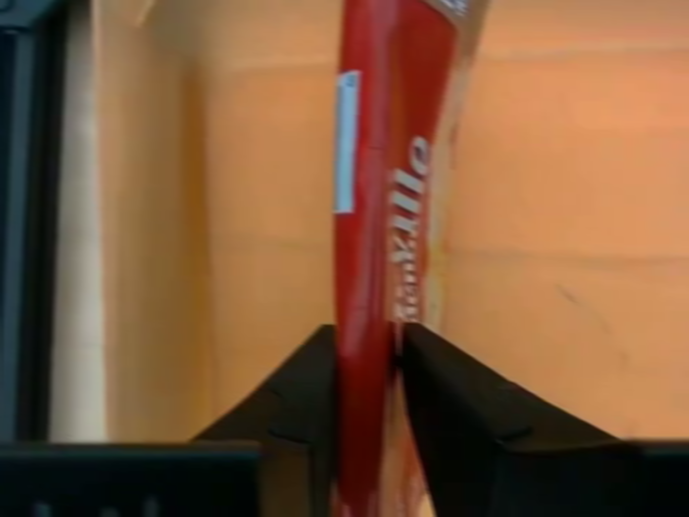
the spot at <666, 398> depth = 0.181 m
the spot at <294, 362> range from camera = 0.080 m
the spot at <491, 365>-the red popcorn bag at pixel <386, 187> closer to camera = The red popcorn bag at pixel <386, 187>
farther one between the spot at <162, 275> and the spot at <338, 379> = The spot at <162, 275>
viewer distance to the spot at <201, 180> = 0.184 m
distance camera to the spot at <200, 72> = 0.184 m
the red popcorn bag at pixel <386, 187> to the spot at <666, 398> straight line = 0.165 m
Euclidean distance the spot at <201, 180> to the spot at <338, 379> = 0.128 m
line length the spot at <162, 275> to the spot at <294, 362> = 0.117 m
